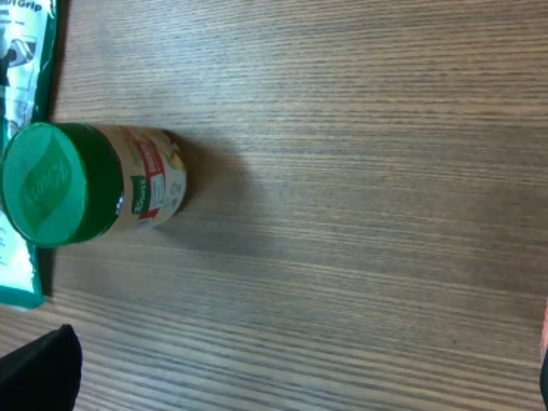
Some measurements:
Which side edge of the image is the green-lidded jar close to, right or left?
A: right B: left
B: left

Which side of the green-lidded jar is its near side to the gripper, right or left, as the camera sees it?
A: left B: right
B: right

